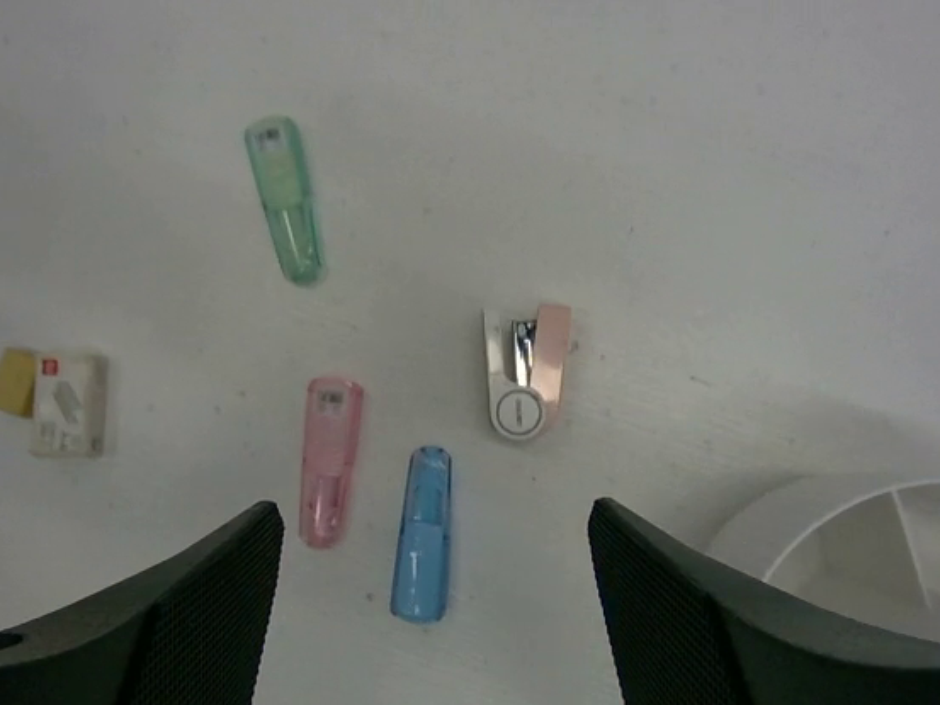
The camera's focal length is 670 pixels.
<question>Given the gripper's current pointing direction, how far ahead of the fingertips is the round white organizer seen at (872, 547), in millimetres?</question>
<answer>39 mm</answer>
<question>How much do the fingers need to go left or right to get in line with the pink case seen at (335, 400), in millimetres?</question>
<answer>left 51 mm</answer>
<question>In this picture, the green highlighter is left of the gripper or right?</question>
<answer>left</answer>
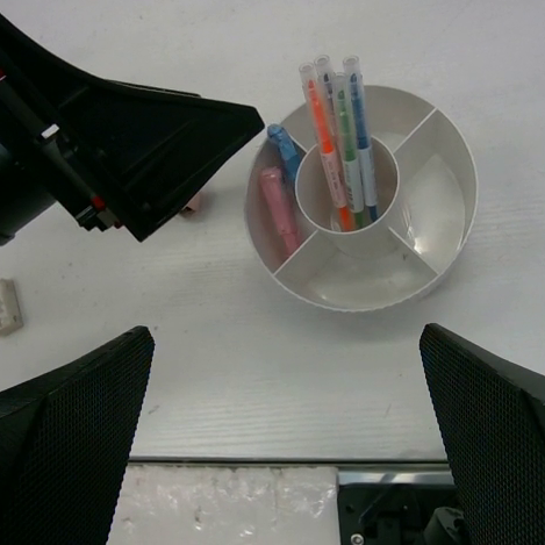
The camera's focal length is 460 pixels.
<question>Given the gripper's current pointing direction, how far ahead of the fingertips is the round white divided organizer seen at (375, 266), in millimetres?</question>
<answer>137 mm</answer>
<question>How much do the fingers need to go left or right to get in line with the round white divided organizer, in millimetres?</question>
<answer>right 64 mm</answer>
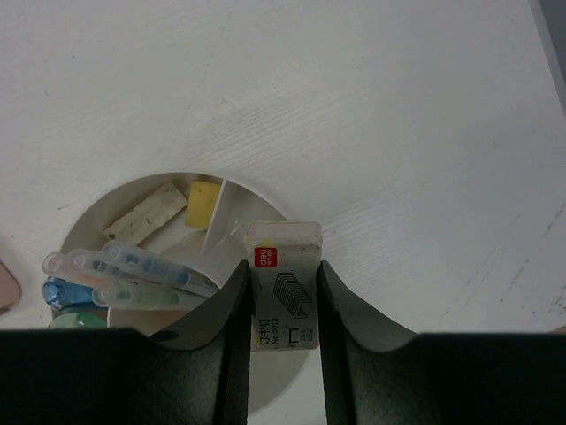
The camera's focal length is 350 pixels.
<question>How much do the fingers need to go left or right to get in line with the red label, in millimetres?</question>
<answer>left 7 mm</answer>
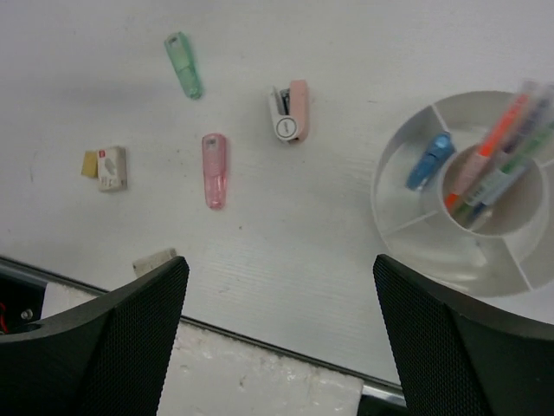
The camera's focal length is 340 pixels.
<question>How much do the fingers need to go left or right to get in line with the orange-green pen seen at (476, 164), in millimetres?</question>
<answer>right 127 mm</answer>
